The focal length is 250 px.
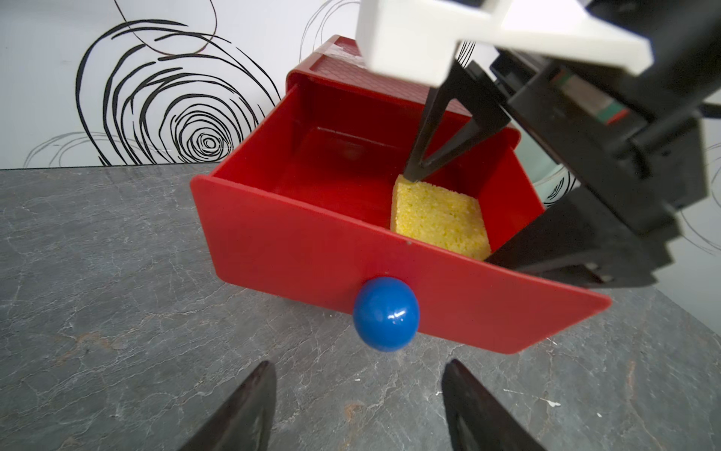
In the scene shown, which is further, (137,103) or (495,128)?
(137,103)

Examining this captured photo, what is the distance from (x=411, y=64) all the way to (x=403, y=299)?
0.255 ft

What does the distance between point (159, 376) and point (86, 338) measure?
8.1 centimetres

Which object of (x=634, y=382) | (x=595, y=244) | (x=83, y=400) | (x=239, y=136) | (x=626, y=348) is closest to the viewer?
(x=595, y=244)

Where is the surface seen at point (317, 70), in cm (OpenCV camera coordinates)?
(-3.4, -12.4, 21.4)

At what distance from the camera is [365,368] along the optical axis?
0.270 metres

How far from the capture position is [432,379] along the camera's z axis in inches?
10.90

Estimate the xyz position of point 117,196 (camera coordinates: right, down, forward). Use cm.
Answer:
(-34.5, -4.1, 36.1)

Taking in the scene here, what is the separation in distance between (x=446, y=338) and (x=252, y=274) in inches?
4.29

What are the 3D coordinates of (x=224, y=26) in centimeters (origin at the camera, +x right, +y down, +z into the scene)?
(-21.2, -29.8, 40.0)

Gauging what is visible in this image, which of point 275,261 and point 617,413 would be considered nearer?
point 275,261

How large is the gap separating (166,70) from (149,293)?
1.090 ft

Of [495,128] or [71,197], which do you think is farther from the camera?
[71,197]

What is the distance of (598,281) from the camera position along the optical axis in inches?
4.37

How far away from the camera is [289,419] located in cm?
22.5

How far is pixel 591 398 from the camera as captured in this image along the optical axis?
300 millimetres

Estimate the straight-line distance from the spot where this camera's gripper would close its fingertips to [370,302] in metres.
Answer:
0.023

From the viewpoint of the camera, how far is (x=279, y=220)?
10.4 cm

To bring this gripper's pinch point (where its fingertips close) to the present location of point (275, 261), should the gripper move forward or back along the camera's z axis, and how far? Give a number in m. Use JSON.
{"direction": "forward", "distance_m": 0.025}

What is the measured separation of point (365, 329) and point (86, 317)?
312 mm

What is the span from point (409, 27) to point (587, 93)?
0.071 metres

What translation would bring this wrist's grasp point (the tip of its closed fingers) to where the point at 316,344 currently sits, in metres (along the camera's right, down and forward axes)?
(-0.045, 0.070, 0.181)

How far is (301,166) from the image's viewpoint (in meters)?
0.233

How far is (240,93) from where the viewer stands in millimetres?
463

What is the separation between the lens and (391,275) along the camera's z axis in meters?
0.113

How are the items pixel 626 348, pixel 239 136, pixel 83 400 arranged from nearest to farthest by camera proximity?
1. pixel 83 400
2. pixel 626 348
3. pixel 239 136

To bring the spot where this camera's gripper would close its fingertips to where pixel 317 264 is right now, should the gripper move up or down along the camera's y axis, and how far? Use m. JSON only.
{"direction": "up", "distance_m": 0.034}
